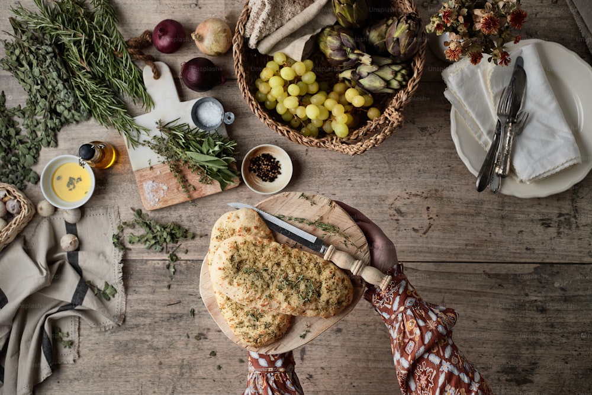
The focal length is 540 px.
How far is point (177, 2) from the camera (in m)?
1.08
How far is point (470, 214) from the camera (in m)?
1.08
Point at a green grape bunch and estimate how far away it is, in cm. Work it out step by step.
Pixel: (310, 98)
Opposite edges: (259, 77), (376, 117)
Size in pixels = sqrt((376 - 259)**2 + (117 - 77)**2) = 124 px
Actual size ~ 22.8 cm
Distance from the camera = focal length * actual size / size in pixels = 540 * 22.8 / 124 = 99.3 cm
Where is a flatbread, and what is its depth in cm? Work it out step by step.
Pixel: (279, 277)
Opposite edges: (212, 259), (351, 297)
Size in pixels = sqrt((351 - 212)**2 + (297 - 259)**2) = 144 px
Actual size ~ 22.8 cm
Distance from the camera = focal length * actual size / size in pixels = 540 * 22.8 / 144 = 85.5 cm
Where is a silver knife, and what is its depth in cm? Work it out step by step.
Pixel: (321, 248)
Opposite edges: (229, 203), (388, 283)
Size in pixels = sqrt((388 - 229)**2 + (283 - 203)**2) = 178 px
Actual size ~ 27.8 cm
Distance from the camera = focal length * actual size / size in pixels = 540 * 27.8 / 178 = 84.3 cm
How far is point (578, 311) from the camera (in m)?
1.07
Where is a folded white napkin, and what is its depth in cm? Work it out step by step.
Pixel: (539, 102)
Opposite edges: (460, 60), (571, 166)
Size in pixels = sqrt((571 - 460)**2 + (166 - 60)**2) = 153 px
Actual size ~ 27.8 cm
Distance from the camera = focal length * actual size / size in pixels = 540 * 27.8 / 153 = 98.1 cm
